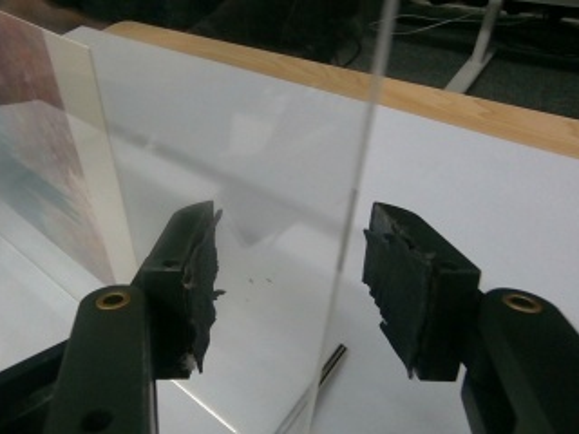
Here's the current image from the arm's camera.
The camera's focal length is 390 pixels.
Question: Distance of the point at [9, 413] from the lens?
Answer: 5.5 cm

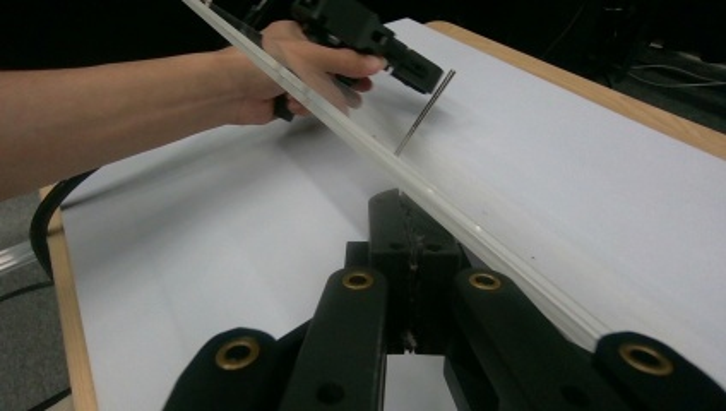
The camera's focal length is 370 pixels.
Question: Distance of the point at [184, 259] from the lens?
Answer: 27.7 cm

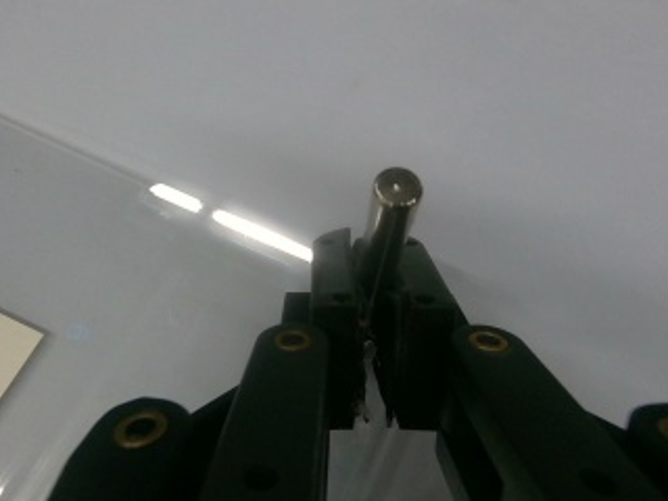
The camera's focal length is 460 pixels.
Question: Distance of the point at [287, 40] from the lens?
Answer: 16.9 cm

